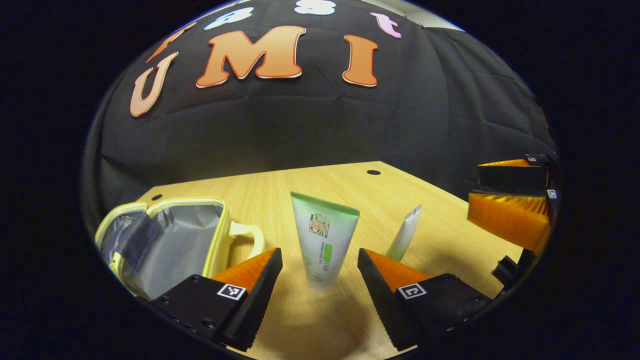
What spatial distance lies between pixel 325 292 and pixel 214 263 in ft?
0.49

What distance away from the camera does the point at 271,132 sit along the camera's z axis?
0.55 metres

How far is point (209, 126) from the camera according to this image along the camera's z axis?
44.8 centimetres

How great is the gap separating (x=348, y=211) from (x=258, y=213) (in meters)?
0.31

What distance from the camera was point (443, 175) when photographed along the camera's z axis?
695 mm

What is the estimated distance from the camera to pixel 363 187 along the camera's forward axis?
48.0 centimetres

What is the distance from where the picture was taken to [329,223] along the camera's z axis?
10.9 centimetres

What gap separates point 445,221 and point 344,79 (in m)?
0.64

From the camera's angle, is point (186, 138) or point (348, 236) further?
point (186, 138)

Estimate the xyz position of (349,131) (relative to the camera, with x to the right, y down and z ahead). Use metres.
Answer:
(0.123, -0.243, 0.627)

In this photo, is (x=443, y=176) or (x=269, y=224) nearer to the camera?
(x=269, y=224)

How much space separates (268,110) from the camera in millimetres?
497

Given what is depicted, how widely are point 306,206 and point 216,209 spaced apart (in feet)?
0.88

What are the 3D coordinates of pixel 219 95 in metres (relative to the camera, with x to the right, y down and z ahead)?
(-0.352, -0.352, 0.400)

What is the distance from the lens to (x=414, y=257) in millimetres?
211

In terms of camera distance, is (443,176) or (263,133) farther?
(443,176)

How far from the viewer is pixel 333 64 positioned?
45.6 cm
